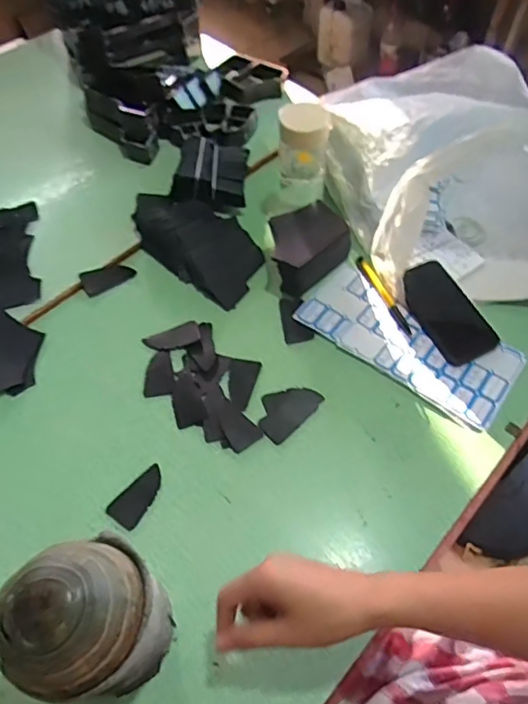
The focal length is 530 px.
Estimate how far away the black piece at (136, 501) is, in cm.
54.4
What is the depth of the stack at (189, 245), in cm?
69.7
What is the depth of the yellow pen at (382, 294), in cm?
67.6
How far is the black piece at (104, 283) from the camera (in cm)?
68.0
